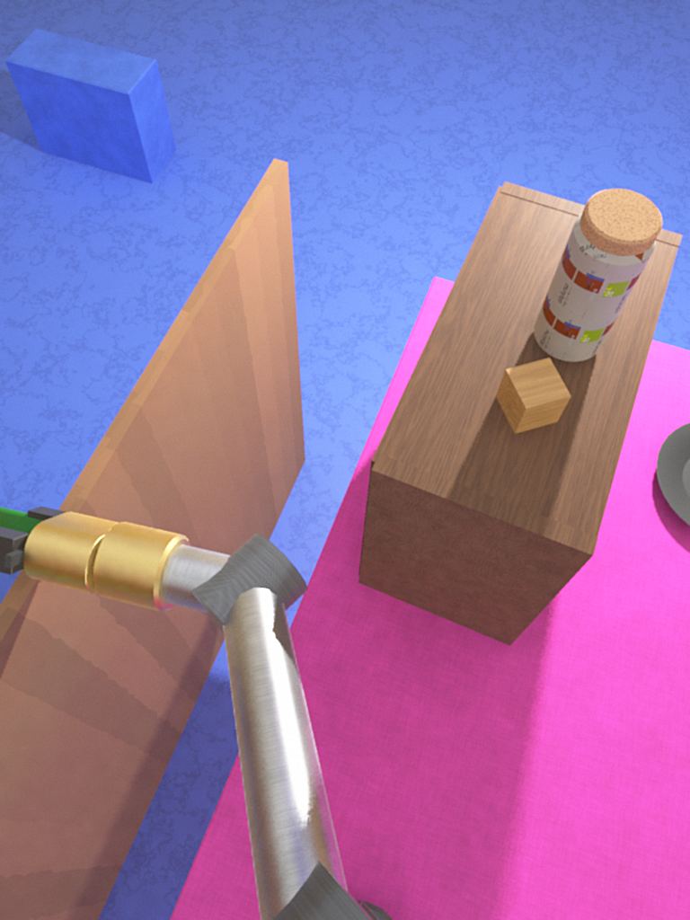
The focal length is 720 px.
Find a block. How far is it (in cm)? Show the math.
Location: (532, 395)
Edges: (518, 366), (547, 424)
Apparent size = √((547 - 518)² + (424 - 366)²) = 65 px
Physical size ≈ 5.6 cm
Distance from the camera = focal length × physical size / apparent size = 720 × 5.6 / 65 = 62.0 cm
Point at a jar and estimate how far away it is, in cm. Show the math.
Location: (597, 272)
Edges: (554, 356), (636, 192)
Apparent size = √((636 - 554)² + (356 - 192)²) = 183 px
Physical size ≈ 14.6 cm
Distance from the camera = focal length × physical size / apparent size = 720 × 14.6 / 183 = 57.4 cm
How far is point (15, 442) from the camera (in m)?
1.756
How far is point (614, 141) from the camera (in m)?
2.318
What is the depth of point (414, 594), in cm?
78.7
